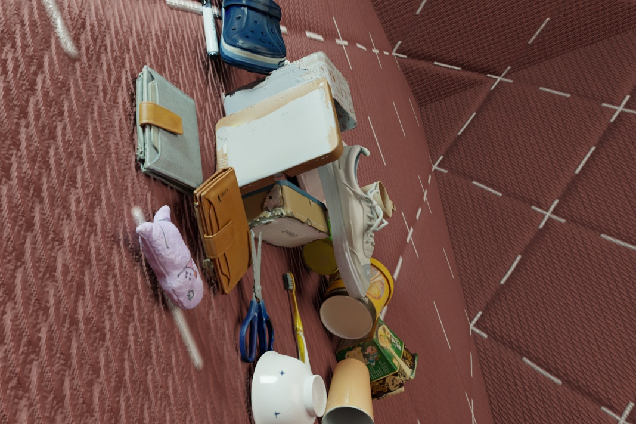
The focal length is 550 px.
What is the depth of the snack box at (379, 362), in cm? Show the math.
Opposite edges: (343, 339), (396, 394)
Physical size across the line of sight ~ 13.5 cm
Size in pixels = sqrt((396 - 343)**2 + (394 - 339)**2) = 76 px
Distance = focal length * physical size / size in pixels = 550 * 13.5 / 76 = 97.7 cm
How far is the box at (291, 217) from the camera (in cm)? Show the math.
Opposite edges: (244, 209), (326, 209)
Physical size across the line of sight ~ 12.3 cm
Size in pixels = 326 - 244 = 82 px
Distance = focal length * physical size / size in pixels = 550 * 12.3 / 82 = 82.5 cm
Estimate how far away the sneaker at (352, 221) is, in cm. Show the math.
Opposite edges: (343, 151), (369, 287)
Physical size across the line of sight ~ 21.7 cm
Size in pixels = sqrt((369 - 343)**2 + (287 - 151)**2) = 138 px
Distance = focal length * physical size / size in pixels = 550 * 21.7 / 138 = 86.5 cm
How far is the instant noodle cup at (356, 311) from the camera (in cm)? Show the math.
Opposite edges: (378, 261), (331, 333)
Physical size across the line of sight ~ 15.1 cm
Size in pixels = sqrt((378 - 331)**2 + (333 - 261)**2) = 86 px
Distance = focal length * physical size / size in pixels = 550 * 15.1 / 86 = 96.6 cm
